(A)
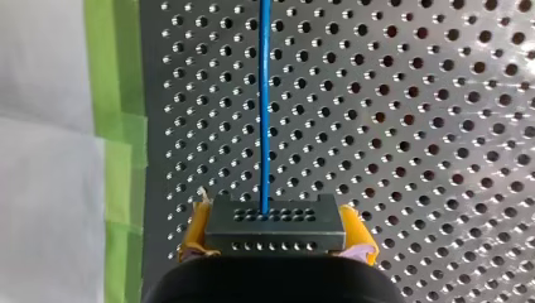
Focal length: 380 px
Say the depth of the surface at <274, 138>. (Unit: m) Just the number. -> 0.305
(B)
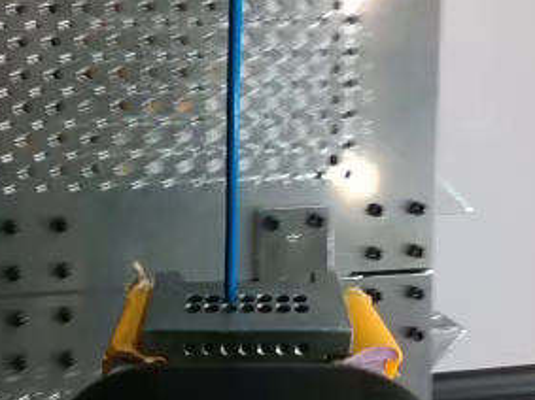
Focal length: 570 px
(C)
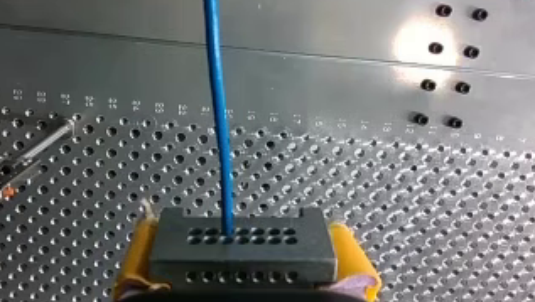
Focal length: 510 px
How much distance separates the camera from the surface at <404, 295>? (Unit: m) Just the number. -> 0.503
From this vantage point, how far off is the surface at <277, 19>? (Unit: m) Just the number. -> 0.422
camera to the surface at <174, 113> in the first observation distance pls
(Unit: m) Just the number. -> 0.320
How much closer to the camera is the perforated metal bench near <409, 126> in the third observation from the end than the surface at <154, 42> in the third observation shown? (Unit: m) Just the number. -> 0.141
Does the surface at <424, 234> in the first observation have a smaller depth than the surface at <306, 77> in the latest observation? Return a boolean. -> True
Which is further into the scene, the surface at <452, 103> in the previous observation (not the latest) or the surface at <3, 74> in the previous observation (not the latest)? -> surface at <452, 103> in the previous observation (not the latest)
